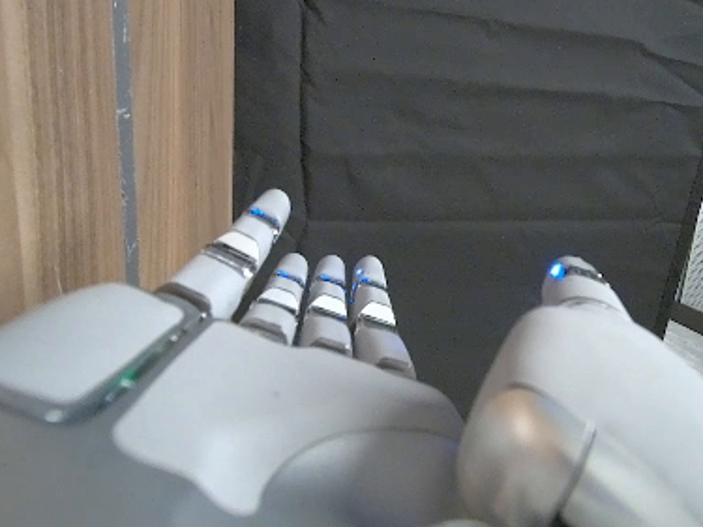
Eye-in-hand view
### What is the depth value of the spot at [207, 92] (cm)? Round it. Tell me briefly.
40 centimeters from the camera.

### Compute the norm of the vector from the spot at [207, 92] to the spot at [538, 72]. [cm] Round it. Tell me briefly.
Straight line: 50 centimeters.

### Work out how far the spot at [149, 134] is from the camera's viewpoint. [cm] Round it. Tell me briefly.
29 centimeters or so.

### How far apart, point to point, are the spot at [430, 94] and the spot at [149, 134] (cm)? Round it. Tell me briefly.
Best guess: 44 centimeters.

